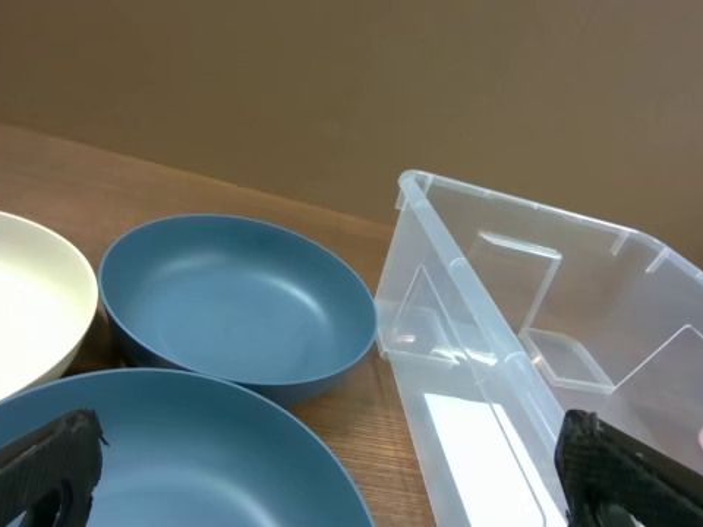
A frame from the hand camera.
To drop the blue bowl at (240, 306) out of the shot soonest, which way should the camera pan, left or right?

right

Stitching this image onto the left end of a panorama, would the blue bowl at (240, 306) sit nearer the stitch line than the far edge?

no

